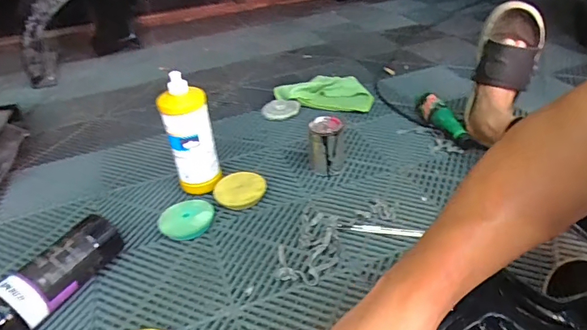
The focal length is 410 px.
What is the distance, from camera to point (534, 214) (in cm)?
29.2

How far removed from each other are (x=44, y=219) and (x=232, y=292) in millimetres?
443

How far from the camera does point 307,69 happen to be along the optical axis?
4.097 ft

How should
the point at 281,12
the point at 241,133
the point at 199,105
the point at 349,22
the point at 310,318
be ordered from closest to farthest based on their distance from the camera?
1. the point at 310,318
2. the point at 199,105
3. the point at 241,133
4. the point at 349,22
5. the point at 281,12

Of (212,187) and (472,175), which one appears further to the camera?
(212,187)

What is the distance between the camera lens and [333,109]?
105.3 centimetres

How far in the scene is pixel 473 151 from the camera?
0.852m

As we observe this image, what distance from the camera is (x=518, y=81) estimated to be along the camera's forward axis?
81.5 cm

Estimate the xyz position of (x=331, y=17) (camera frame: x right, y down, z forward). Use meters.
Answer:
(0.148, -0.578, 1.625)

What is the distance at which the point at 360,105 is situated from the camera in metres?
1.036

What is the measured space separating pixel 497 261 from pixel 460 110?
78.6 centimetres

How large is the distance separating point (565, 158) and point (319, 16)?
57.78 inches

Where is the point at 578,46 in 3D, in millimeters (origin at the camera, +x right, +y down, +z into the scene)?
(786, -326, 1143)

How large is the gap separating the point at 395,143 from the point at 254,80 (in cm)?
50.5

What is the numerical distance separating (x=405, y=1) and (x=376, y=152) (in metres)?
1.145

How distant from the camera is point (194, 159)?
0.790 m

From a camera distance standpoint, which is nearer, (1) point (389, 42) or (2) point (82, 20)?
(1) point (389, 42)

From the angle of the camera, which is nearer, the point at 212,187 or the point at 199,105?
the point at 199,105

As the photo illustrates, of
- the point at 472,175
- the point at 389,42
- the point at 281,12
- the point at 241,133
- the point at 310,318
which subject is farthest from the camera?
the point at 281,12

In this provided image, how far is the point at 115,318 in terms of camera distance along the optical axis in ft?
2.013

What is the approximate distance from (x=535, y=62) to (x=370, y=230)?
1.538 ft

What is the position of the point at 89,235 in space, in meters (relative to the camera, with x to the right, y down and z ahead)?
(-0.325, 0.112, 0.660)

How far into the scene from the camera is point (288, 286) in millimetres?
632
